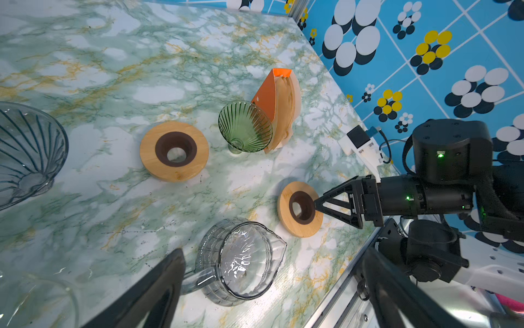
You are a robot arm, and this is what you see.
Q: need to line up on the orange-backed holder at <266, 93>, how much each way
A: Left: 0.009 meters; up: 0.021 meters.
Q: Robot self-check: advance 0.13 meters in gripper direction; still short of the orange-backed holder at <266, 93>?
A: Yes.
